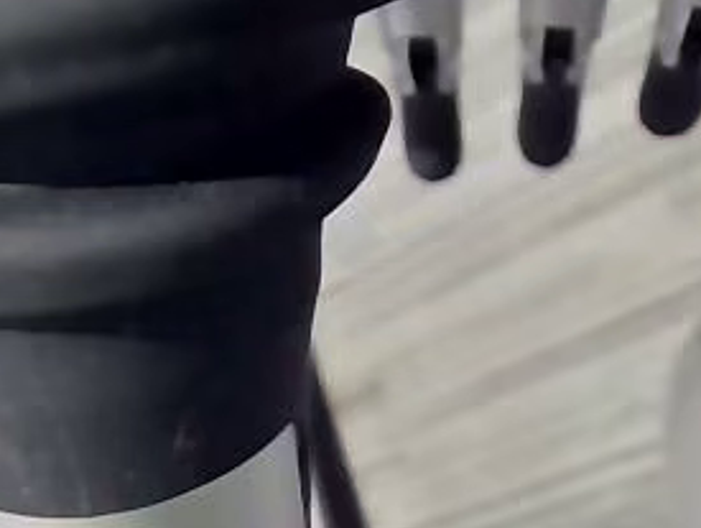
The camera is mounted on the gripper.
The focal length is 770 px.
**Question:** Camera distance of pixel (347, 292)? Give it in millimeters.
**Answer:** 777 millimeters

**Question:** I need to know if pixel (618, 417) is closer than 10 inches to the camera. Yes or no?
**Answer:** No

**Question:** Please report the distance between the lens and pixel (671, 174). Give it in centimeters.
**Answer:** 56.7 centimeters

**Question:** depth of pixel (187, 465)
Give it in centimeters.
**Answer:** 7.2 centimeters

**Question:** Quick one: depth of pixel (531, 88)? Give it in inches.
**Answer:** 6.3 inches

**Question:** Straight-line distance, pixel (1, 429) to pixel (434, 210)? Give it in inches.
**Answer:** 25.9 inches

